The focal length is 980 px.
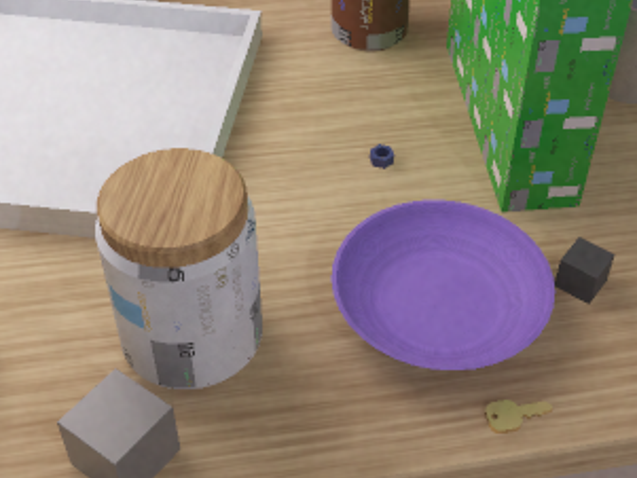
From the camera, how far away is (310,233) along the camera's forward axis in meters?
0.669

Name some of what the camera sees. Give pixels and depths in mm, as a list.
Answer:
- tray (51, 106): 756 mm
- key (513, 415): 565 mm
- cube (119, 436): 514 mm
- jar (180, 267): 507 mm

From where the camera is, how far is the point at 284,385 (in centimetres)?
58.5

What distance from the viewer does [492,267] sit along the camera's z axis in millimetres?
639

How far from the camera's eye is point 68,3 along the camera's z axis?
2.697 ft

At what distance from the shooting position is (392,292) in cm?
62.8

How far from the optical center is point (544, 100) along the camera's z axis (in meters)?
0.609

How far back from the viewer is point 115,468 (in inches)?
19.91

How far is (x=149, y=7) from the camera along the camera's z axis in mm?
813
